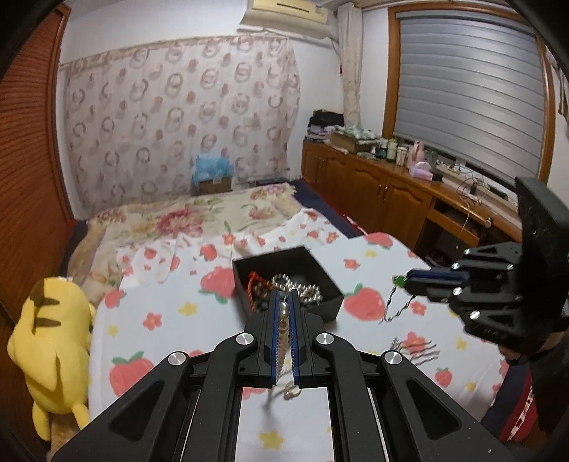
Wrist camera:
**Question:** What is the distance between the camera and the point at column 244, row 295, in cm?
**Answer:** about 28.6 cm

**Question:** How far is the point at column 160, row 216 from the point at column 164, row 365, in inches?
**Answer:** about 49.9 in

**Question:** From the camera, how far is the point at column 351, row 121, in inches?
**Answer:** about 73.5 in

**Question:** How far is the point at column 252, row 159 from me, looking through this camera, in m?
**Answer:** about 2.045 m

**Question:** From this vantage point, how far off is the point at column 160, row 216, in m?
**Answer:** about 1.116 m

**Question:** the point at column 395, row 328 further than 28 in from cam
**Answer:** no

